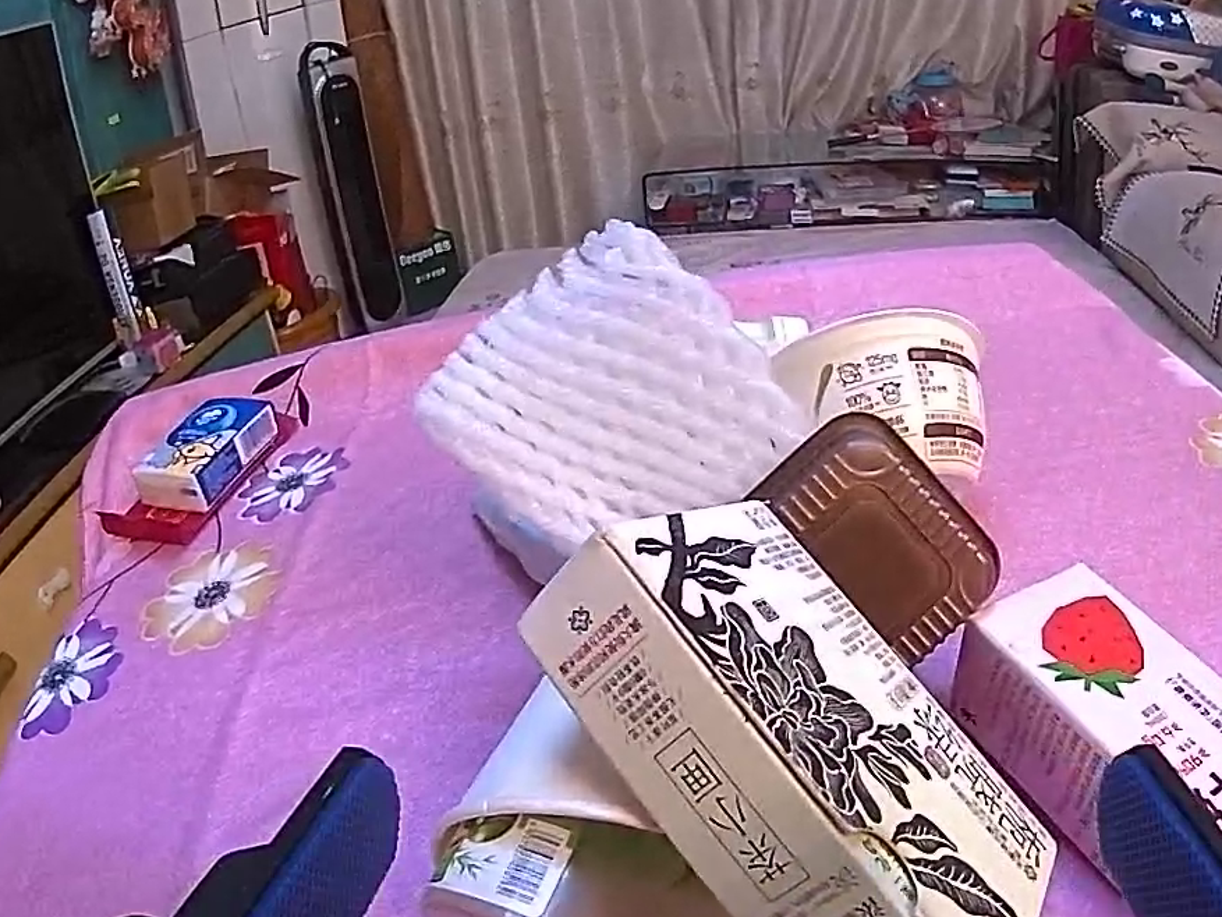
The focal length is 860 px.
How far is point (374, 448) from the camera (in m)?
0.419
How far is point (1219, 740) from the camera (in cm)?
18.8
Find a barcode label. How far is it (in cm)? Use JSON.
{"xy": [514, 868], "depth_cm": 16.4}
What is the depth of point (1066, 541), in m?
0.319
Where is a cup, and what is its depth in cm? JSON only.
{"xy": [909, 371], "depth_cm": 28.5}
